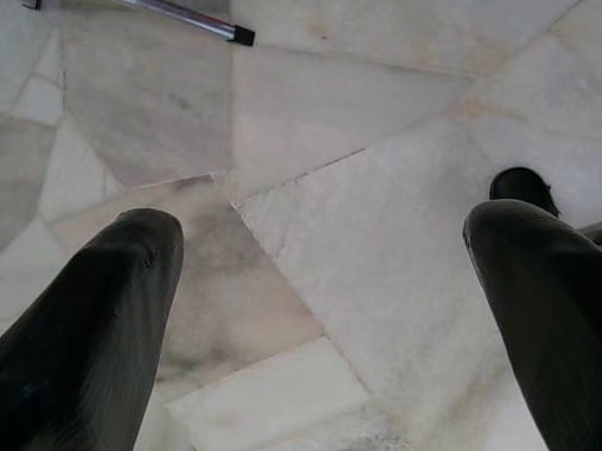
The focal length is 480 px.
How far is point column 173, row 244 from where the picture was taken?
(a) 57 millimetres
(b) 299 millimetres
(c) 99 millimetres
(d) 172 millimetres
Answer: (c) 99 millimetres
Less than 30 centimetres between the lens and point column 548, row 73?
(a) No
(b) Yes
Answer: (a) No
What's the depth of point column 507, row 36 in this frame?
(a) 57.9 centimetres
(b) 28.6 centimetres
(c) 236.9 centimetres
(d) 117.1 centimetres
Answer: (a) 57.9 centimetres
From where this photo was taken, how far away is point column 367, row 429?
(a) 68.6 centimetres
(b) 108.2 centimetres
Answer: (a) 68.6 centimetres
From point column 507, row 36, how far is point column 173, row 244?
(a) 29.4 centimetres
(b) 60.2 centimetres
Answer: (b) 60.2 centimetres
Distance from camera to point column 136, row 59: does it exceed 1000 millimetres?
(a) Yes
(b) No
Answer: (b) No
